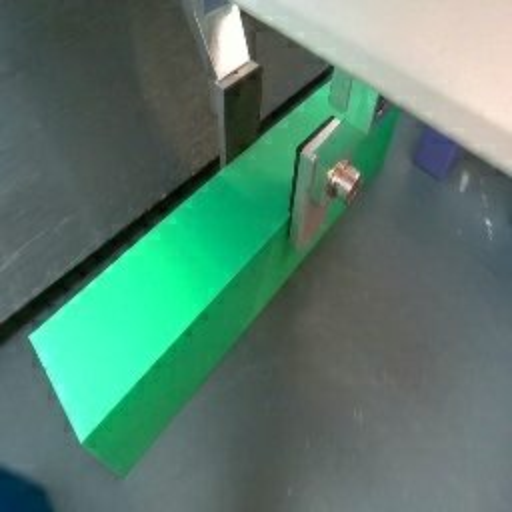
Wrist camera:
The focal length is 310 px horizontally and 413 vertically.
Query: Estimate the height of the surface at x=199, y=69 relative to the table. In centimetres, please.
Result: Measured up from the table, the surface at x=199, y=69 is at 3.7 centimeters.
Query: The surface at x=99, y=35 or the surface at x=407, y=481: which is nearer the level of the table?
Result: The one that's lower is the surface at x=407, y=481.
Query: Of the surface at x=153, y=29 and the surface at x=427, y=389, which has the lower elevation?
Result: The one that's lower is the surface at x=427, y=389.
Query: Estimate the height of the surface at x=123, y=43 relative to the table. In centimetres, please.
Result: Measured up from the table, the surface at x=123, y=43 is at 5.6 centimeters.
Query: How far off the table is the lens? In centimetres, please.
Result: The camera is 12.9 centimeters above the table.
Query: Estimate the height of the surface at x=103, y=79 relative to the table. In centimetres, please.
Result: The surface at x=103, y=79 is 4.9 centimeters above the table.
